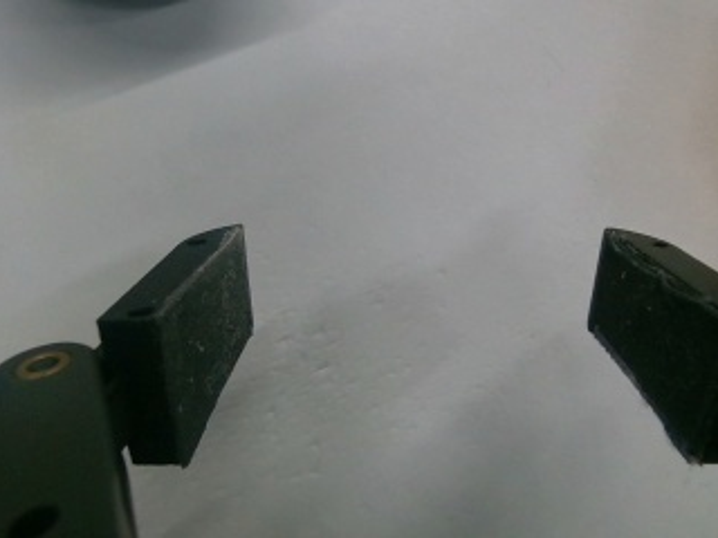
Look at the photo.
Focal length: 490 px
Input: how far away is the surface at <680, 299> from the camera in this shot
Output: Approximately 7.5 cm.
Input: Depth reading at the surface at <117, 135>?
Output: Its depth is about 14.6 cm.
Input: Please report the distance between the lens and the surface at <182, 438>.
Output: 7.8 cm from the camera.
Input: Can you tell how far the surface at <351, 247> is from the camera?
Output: 13.6 cm, roughly.
